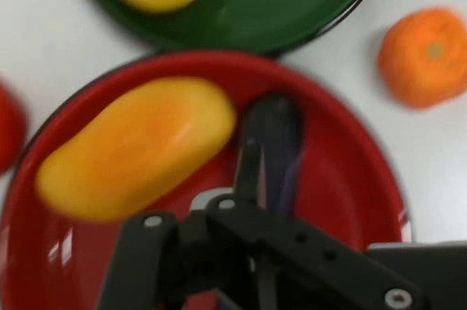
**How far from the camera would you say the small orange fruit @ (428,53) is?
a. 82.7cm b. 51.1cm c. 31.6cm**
c

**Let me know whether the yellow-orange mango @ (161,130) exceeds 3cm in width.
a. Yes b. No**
a

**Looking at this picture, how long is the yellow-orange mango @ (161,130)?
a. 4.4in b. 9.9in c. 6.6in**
a

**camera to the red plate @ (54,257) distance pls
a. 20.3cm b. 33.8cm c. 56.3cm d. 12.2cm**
b

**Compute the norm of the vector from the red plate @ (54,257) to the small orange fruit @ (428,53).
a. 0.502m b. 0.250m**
b

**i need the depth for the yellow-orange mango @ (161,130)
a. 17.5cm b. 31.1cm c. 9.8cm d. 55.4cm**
b

